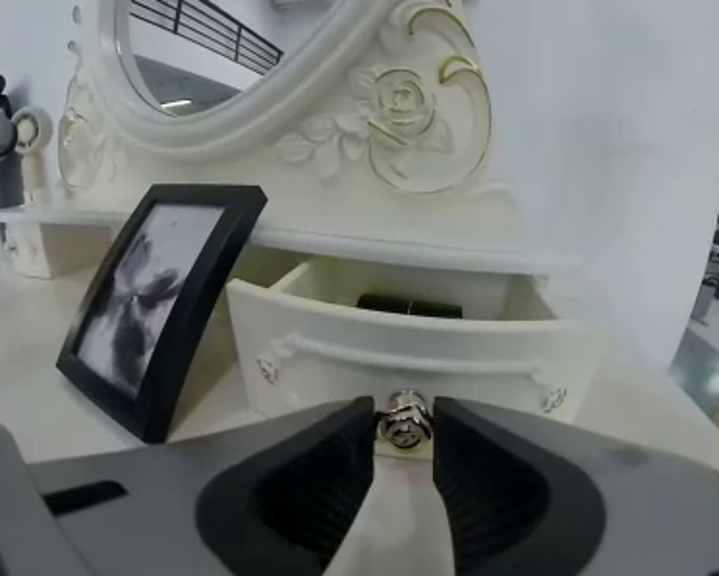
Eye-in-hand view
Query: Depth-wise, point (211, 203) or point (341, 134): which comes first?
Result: point (211, 203)
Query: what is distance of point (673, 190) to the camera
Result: 218 millimeters
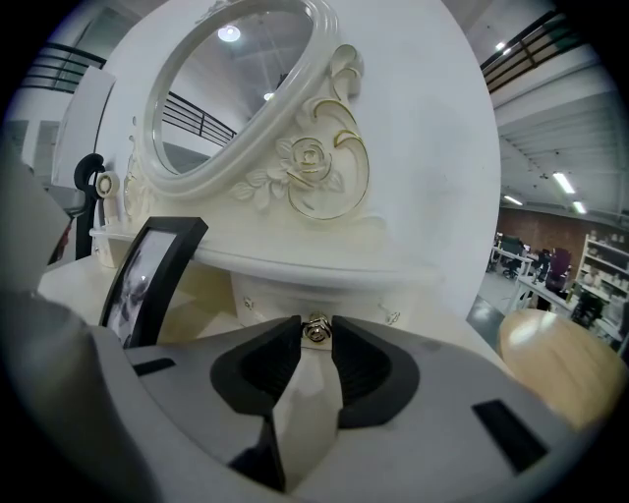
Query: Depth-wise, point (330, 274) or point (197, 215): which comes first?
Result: point (330, 274)
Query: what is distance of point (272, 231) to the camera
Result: 225 millimeters
